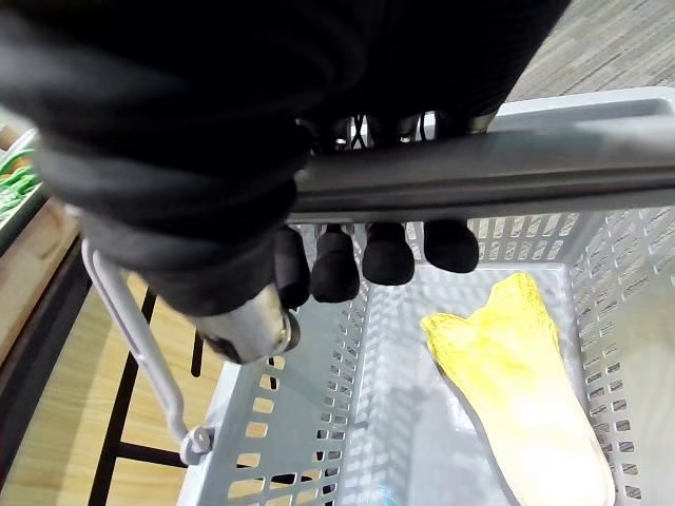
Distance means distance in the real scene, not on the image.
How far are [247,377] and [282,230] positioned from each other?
11.8 cm

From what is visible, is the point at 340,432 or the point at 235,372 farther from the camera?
the point at 340,432

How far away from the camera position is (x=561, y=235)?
0.992ft

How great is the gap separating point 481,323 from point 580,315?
0.094 metres

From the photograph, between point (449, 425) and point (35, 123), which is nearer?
point (35, 123)

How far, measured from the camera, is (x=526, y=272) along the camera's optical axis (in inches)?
13.50

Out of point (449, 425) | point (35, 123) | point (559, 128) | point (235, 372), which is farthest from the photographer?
point (449, 425)

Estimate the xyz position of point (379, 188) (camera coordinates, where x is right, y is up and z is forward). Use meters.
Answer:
(0.014, 0.022, 0.088)

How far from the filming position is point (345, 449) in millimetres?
318

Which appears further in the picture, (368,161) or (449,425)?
(449,425)

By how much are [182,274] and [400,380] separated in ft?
1.040

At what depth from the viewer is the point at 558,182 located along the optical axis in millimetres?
77

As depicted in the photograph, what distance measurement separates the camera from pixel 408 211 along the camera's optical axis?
91 millimetres

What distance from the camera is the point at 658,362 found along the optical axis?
0.198m

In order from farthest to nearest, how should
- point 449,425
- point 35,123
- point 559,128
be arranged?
1. point 449,425
2. point 559,128
3. point 35,123

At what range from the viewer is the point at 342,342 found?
0.327 meters

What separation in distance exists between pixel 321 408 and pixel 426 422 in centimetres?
10.9

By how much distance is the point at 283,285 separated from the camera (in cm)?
12.4

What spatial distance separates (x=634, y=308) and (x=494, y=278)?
0.432 feet

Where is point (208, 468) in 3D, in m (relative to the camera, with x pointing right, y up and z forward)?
(-0.065, -0.110, 0.171)

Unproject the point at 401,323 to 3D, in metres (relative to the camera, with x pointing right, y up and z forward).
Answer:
(0.083, -0.066, 0.365)

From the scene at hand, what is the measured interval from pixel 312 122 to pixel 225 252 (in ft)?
0.190

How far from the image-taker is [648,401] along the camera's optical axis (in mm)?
203
